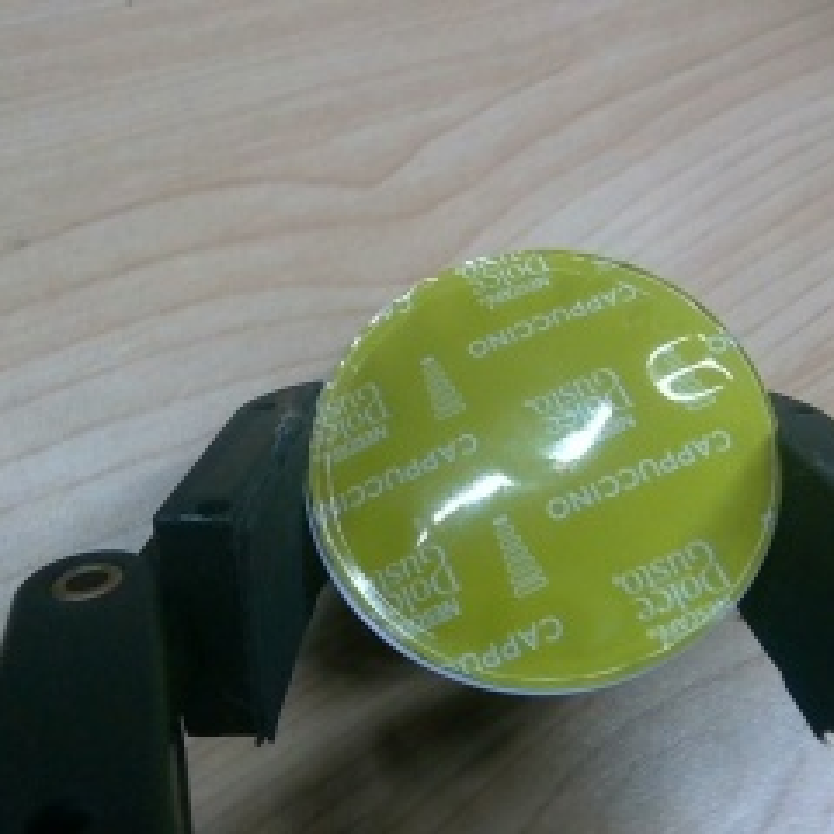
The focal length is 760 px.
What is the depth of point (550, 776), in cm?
10.7
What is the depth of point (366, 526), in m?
0.076
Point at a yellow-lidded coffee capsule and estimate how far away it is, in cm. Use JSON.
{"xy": [547, 460], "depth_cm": 7.5}
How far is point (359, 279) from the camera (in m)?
0.141
